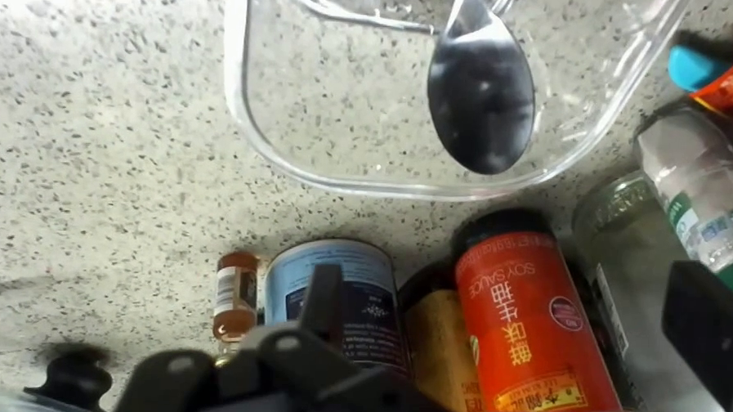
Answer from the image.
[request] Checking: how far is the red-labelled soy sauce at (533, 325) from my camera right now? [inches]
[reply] 12.2 in
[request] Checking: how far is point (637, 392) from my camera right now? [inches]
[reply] 12.8 in
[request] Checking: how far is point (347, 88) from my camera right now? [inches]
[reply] 11.2 in
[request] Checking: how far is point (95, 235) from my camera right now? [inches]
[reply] 13.5 in
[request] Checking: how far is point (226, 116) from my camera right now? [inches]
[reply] 11.5 in
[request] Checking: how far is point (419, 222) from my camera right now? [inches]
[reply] 14.4 in
